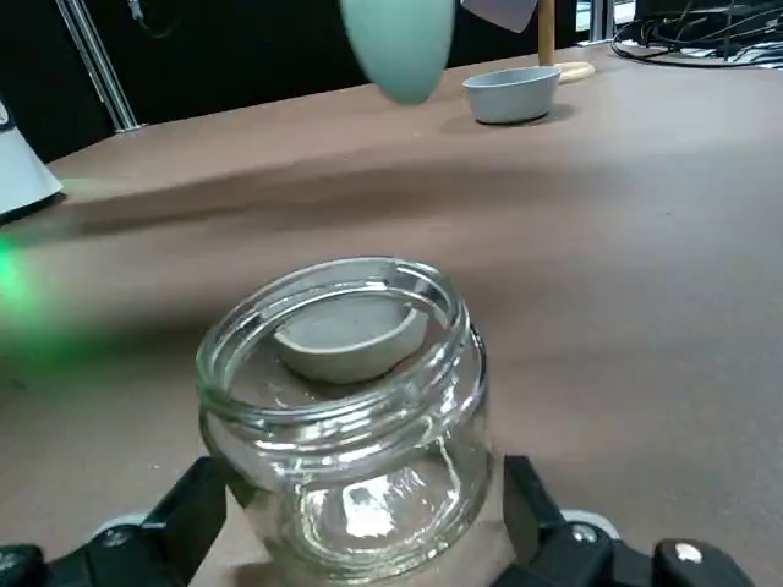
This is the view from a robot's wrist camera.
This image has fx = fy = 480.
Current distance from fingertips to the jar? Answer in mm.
39

